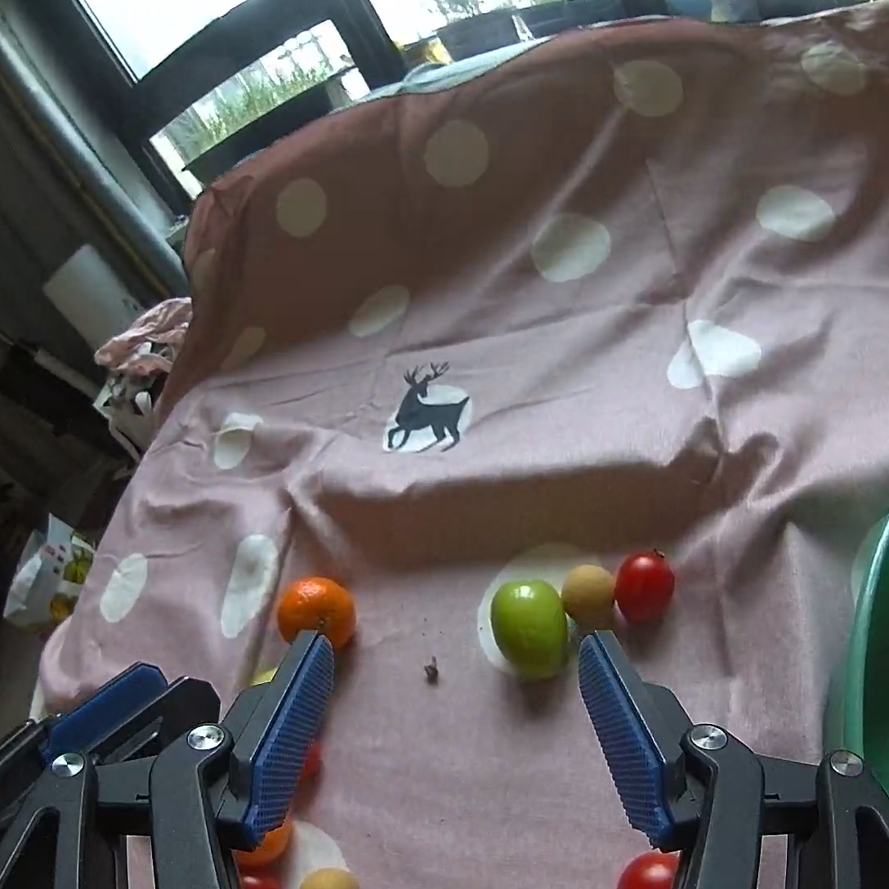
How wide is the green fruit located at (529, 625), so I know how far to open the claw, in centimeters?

About 3.2 cm.

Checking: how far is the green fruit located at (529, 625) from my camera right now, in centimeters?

About 20.8 cm.

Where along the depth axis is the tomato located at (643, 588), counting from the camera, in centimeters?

About 20.3 cm.

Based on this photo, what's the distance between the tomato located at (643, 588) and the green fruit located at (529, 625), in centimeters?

About 5.1 cm.

